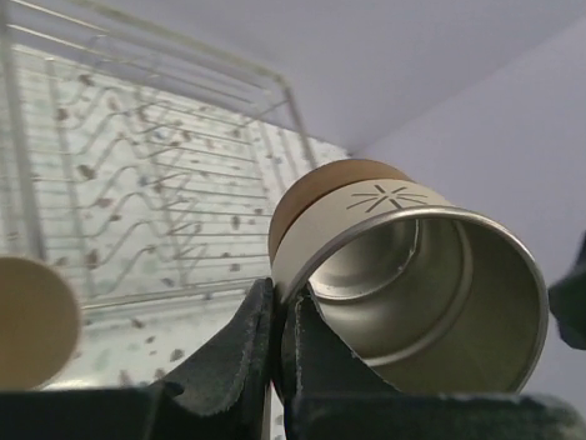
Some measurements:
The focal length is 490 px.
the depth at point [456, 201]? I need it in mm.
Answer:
Close to 939 millimeters.
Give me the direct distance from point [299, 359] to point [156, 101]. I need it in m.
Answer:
About 0.638 meters, straight-line.
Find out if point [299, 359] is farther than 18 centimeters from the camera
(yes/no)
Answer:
No.
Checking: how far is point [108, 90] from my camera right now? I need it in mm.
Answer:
Approximately 609 millimeters.
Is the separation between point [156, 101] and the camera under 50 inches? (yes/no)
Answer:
Yes.
